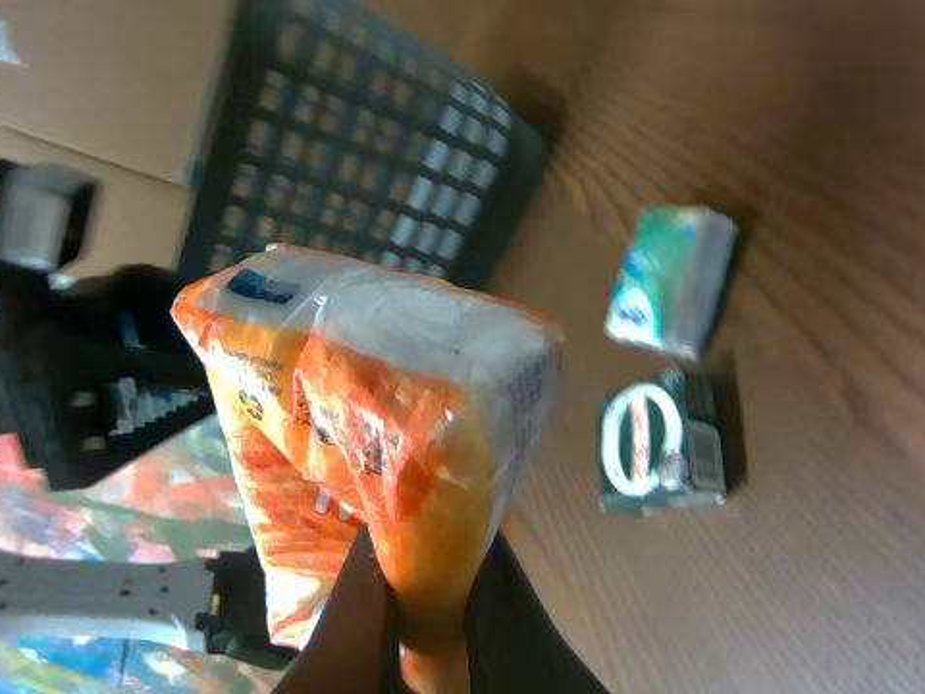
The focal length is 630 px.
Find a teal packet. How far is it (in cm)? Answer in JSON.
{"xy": [673, 272], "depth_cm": 31.8}
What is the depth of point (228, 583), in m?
0.525
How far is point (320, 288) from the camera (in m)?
0.095
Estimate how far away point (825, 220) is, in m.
0.280
